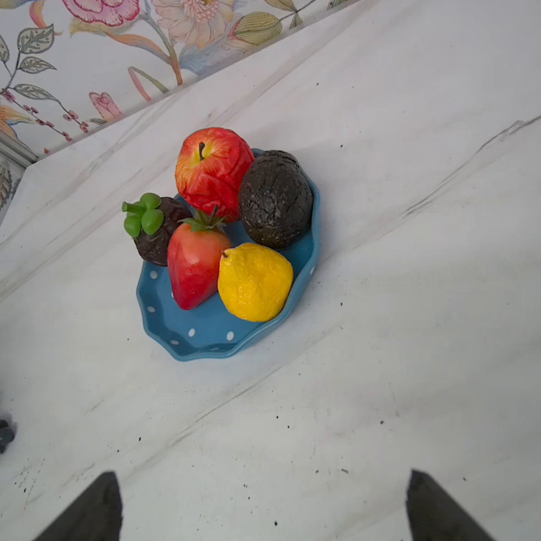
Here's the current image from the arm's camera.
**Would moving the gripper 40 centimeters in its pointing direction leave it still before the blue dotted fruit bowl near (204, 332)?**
No.

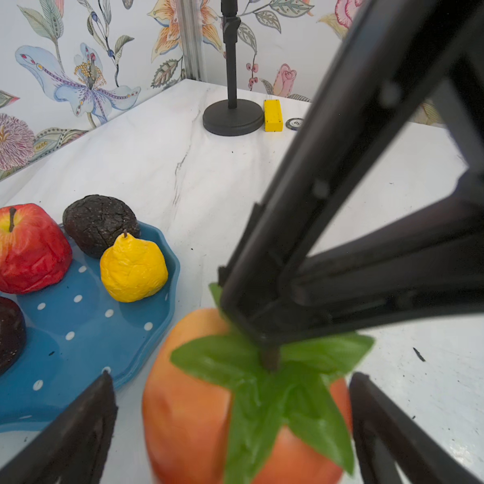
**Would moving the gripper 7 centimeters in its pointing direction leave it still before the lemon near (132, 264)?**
Yes.

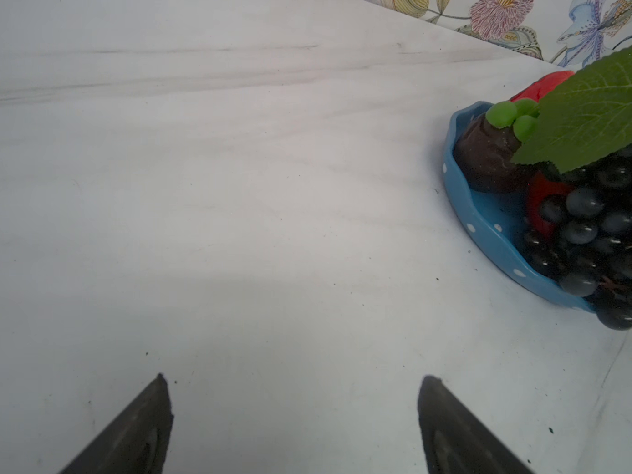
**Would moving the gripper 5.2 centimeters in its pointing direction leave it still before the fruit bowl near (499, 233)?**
Yes.

